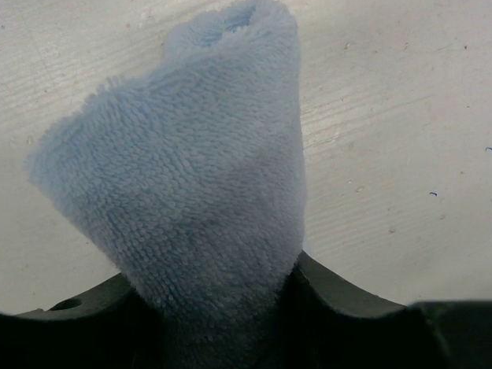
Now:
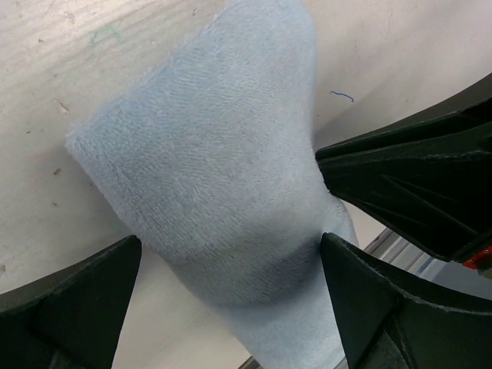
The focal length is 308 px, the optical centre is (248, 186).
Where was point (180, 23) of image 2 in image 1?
[326, 55]
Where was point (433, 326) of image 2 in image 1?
on the gripper
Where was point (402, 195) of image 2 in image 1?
out of view
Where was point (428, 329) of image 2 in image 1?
on the gripper
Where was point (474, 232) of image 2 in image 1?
out of view
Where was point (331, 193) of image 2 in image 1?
moved
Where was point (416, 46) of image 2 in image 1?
out of view
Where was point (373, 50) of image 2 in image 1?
out of view
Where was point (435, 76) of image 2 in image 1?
out of view
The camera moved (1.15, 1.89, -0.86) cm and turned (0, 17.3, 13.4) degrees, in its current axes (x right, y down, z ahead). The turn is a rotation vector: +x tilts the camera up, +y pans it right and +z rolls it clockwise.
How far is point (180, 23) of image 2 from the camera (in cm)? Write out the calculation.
Match in image 1: (326, 55)
Lens distortion: small
Corrected for the turn = (326, 55) rotated by (0, -17.3, -13.4) degrees = (200, 53)
Shift in y = 53 - 23 = 30 px
Pixels from centre = 53 - 186 = -133 px
Depth = (focal length * move down - pixels from centre * move ahead) / shift = (308 * 1.89 - (-133) * (-0.86)) / 30 = (582.12 - 114.38) / 30 = 467.74 / 30 = 15.6 cm
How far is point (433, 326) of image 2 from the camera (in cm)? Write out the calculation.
Match in image 1: it moves with the camera, so can't triangulate
Depth by eye ≈ 6.2 cm
